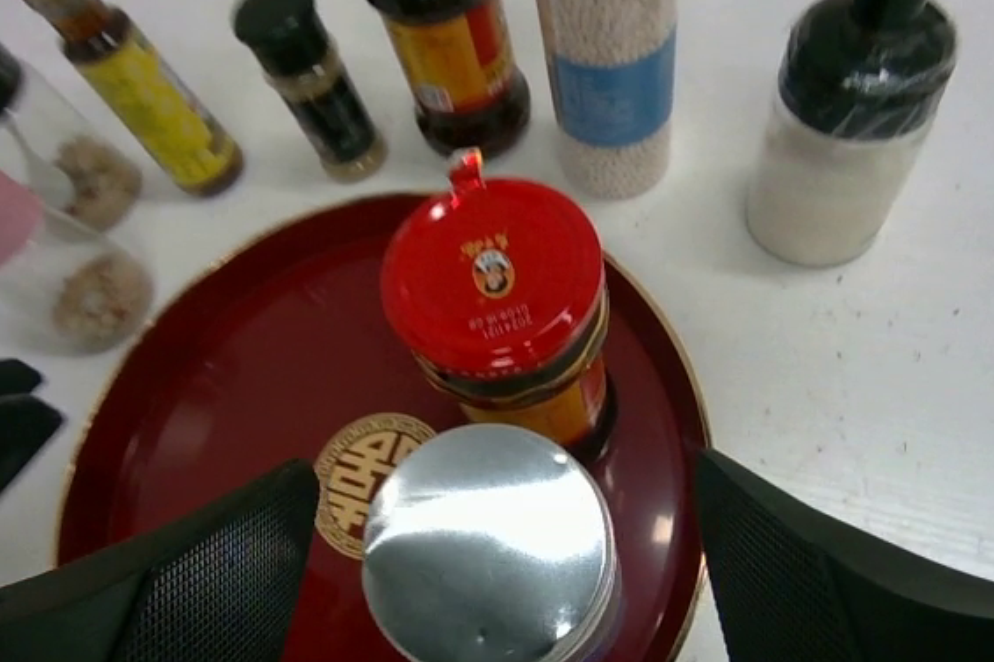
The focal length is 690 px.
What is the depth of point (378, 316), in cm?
36.1
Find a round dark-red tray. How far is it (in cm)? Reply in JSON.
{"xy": [274, 352], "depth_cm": 36.3}
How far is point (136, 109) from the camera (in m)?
0.354
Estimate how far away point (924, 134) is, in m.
0.265
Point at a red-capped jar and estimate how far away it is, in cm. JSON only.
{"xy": [494, 269], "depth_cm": 19.9}
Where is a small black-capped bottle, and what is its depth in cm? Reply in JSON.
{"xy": [280, 23], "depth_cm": 31.2}
